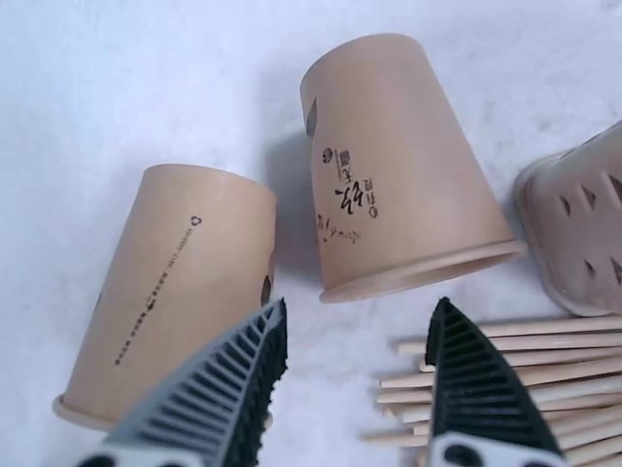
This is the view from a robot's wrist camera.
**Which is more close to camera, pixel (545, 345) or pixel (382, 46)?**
Pixel (382, 46) sits closer.

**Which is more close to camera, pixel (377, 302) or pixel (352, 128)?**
Pixel (352, 128) sits closer.

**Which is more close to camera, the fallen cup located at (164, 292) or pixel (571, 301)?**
The fallen cup located at (164, 292) sits closer.

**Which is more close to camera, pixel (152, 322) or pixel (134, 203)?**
Pixel (152, 322) sits closer.

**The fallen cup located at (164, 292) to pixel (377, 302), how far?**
That's roughly 3.7 inches.

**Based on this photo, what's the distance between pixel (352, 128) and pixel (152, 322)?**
My estimate is 3.4 inches.

